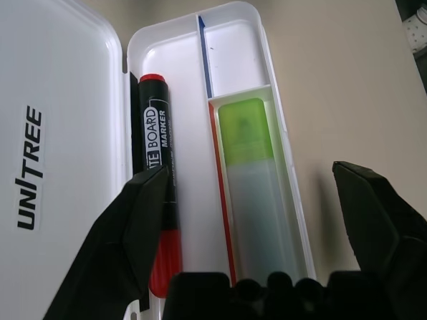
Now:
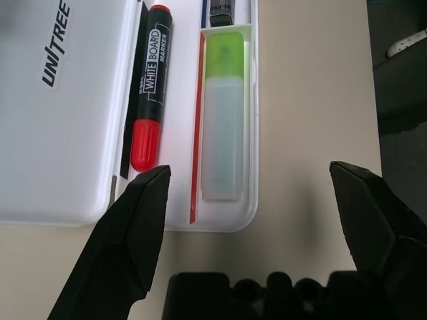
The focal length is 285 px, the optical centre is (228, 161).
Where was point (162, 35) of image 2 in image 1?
[159, 113]
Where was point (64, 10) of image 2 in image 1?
[35, 118]
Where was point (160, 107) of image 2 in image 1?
[173, 208]
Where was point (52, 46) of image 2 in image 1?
[25, 173]
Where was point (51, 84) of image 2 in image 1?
[31, 227]
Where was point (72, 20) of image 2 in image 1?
[46, 128]
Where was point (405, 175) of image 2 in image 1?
hidden
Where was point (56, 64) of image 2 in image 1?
[34, 196]
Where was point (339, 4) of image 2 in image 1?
[373, 40]
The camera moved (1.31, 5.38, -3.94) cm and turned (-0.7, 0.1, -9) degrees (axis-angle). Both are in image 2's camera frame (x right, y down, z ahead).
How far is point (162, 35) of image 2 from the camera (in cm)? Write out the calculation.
Match in image 1: (159, 113)
Lens distortion: small
With the camera's turn undone = (159, 113) rotated by (0.7, -0.1, 9) degrees = (167, 99)
Shift in y = 99 - 35 = 64 px
Pixels from centre = 99 - 161 = -62 px
Depth = (focal length × move down - pixels from centre × move ahead) / shift = (285 × 5.38 - (-62) × (-3.94)) / 64 = (1533.3 - 244.28) / 64 = 1289.02 / 64 = 20.1 cm
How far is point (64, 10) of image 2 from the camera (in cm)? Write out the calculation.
Match in image 1: (35, 118)
Lens distortion: small
With the camera's turn undone = (35, 118) rotated by (0.7, -0.1, 9) degrees = (43, 85)
Shift in y = 85 - 10 = 75 px
Pixels from centre = 85 - 161 = -76 px
Depth = (focal length × move down - pixels from centre × move ahead) / shift = (285 × 5.38 - (-76) × (-3.94)) / 75 = (1533.3 - 299.44) / 75 = 1233.86 / 75 = 16.5 cm
